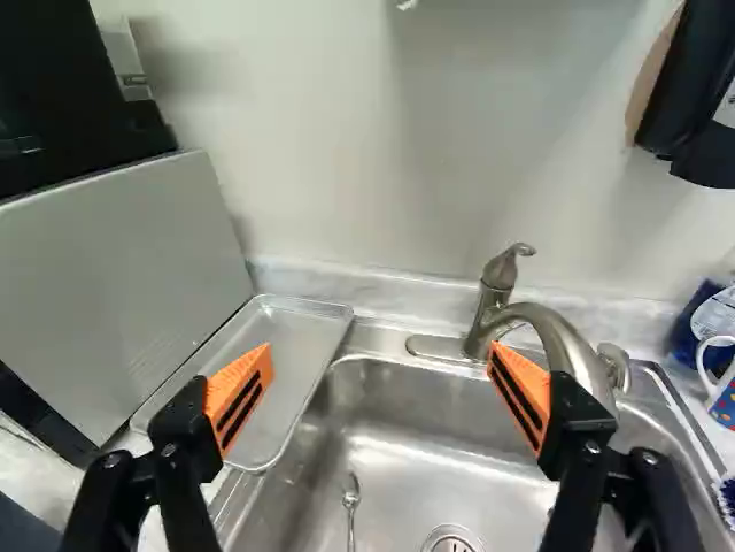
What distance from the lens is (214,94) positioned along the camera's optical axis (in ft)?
1.491

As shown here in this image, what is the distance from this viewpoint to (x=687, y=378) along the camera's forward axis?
444mm

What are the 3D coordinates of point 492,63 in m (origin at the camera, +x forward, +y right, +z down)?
(0.354, 0.148, -0.294)

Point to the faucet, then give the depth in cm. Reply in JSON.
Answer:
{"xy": [563, 345], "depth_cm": 25.2}

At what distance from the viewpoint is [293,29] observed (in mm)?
380

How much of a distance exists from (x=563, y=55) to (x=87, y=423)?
745 millimetres

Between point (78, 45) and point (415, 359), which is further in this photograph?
point (415, 359)

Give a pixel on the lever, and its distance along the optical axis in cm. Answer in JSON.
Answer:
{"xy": [501, 270], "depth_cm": 38.9}

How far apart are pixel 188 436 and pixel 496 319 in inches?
14.77

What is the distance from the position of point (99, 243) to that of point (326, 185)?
0.327 meters

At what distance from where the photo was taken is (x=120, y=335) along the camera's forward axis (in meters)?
0.352

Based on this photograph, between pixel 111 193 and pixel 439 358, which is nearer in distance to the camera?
pixel 111 193

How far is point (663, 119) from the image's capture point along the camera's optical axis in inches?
12.31

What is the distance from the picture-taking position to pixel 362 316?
590 millimetres

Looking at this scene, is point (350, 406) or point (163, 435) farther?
point (350, 406)

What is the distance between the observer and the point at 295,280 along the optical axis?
0.609 meters

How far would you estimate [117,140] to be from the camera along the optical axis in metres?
0.339

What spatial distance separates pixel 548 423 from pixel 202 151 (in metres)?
0.554

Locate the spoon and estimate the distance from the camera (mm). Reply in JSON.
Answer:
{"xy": [350, 495], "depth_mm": 497}

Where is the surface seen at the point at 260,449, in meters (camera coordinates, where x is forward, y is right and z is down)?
(0.364, -0.159, 0.215)

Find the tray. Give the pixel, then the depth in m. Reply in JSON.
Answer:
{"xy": [287, 357], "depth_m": 0.499}
